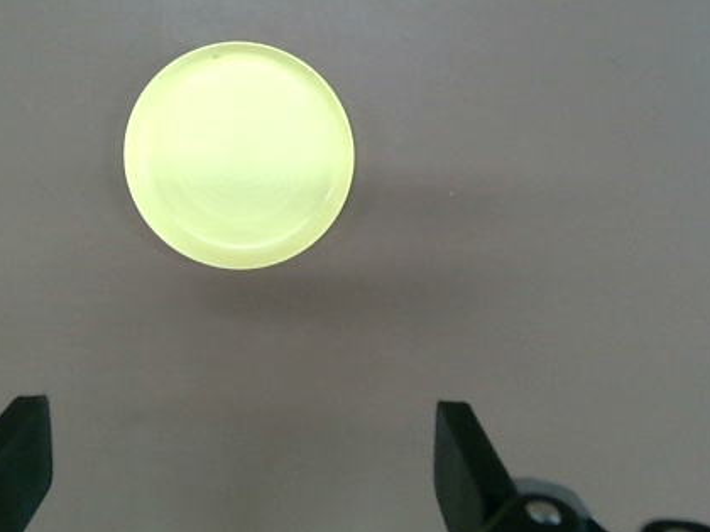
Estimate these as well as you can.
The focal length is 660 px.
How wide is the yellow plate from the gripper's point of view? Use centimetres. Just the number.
18.5
